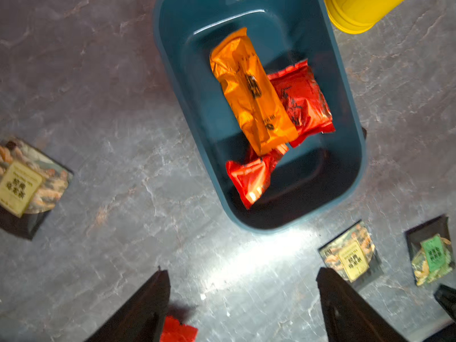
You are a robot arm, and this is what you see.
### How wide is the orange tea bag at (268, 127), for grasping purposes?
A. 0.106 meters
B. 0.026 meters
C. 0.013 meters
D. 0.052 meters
D

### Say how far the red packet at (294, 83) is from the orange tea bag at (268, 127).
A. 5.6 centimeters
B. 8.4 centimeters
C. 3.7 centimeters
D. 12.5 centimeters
A

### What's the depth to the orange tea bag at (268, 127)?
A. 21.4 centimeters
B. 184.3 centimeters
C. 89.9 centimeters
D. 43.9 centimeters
A

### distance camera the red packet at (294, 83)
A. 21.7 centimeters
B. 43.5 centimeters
A

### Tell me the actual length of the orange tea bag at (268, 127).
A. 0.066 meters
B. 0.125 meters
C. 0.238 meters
B

